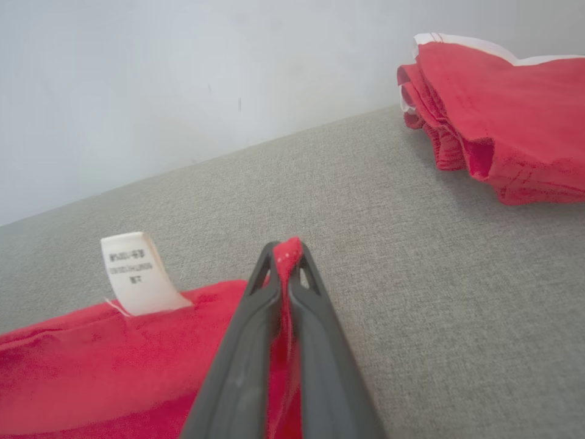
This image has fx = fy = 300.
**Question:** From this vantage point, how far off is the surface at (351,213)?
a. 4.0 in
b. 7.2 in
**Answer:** b

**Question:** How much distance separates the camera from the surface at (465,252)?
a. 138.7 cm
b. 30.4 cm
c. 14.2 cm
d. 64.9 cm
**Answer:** c

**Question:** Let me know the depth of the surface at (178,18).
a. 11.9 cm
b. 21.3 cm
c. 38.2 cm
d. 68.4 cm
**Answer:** c

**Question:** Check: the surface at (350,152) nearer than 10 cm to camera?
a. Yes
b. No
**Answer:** b

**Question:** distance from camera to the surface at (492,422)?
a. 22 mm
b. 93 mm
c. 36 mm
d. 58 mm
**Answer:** b

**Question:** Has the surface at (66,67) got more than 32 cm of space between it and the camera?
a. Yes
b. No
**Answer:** a

